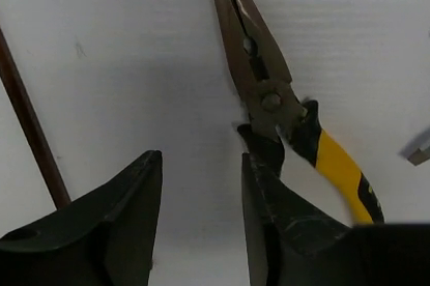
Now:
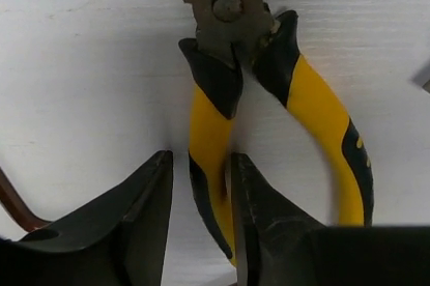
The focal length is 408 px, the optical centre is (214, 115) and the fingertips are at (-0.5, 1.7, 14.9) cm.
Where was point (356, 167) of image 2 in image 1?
[370, 208]
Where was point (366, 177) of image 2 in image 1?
[378, 215]
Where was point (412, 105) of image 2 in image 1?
[401, 171]
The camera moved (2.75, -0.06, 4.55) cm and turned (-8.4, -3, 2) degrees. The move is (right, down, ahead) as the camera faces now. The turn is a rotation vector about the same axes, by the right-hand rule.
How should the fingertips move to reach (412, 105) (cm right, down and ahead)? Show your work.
In image 1: (401, 171)
Lens distortion: small, but there's too little parallax to triangulate reliably
Estimated depth: about 13.0 cm
Right of the camera = (x - centre x) * depth / focal length = (412 - 214) * 13.0 / 408 = 6.3 cm
Down from the camera = (y - centre y) * depth / focal length = (105 - 115) * 13.0 / 408 = -0.3 cm
From the fingertips = (right, down, depth) - fingertips = (6.3, -0.3, 13.0) - (-0.5, 1.7, 14.9) = (6.8, -2.0, -1.9) cm
Would the fingertips close on that exact spot? no
